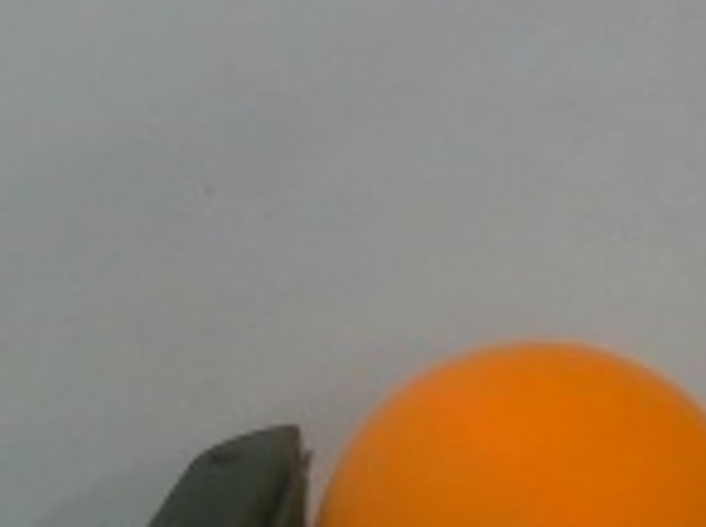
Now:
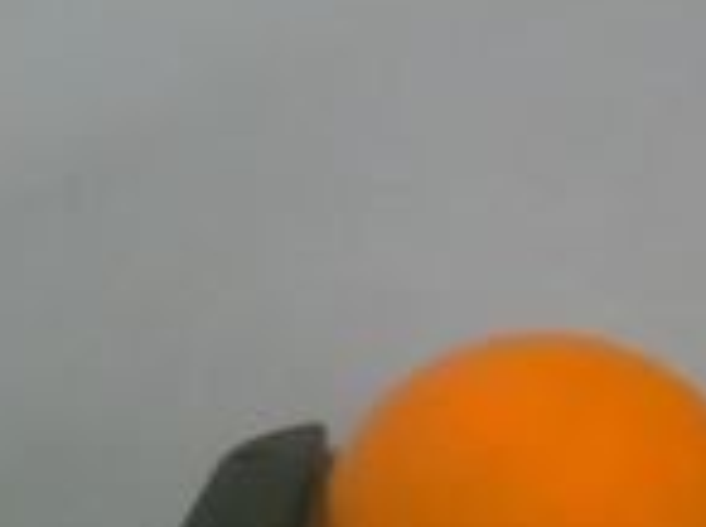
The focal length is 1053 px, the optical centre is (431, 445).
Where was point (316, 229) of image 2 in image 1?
[235, 114]
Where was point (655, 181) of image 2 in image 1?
out of view
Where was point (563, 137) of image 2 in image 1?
out of view
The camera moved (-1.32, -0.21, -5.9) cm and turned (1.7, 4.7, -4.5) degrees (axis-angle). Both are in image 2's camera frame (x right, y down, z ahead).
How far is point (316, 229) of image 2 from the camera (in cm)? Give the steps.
In image 1: (235, 114)
Lens distortion: small
Corrected for the turn = (235, 114) rotated by (-1.7, -4.7, 4.5) degrees = (172, 125)
Shift in x = 172 - 316 = -144 px
Pixels from centre = 172 - 431 = -259 px
Depth = (focal length × move right - pixels from centre × move ahead) / shift = (1053 × (-1.32) - (-259) × (-5.9)) / (-144) = (-1389.96 - 1528.1) / (-144) = -2918.06 / (-144) = 20.3 cm
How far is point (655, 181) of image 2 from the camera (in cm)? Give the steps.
In image 1: out of view, so can't triangulate
Depth by eye ≈ 22.7 cm
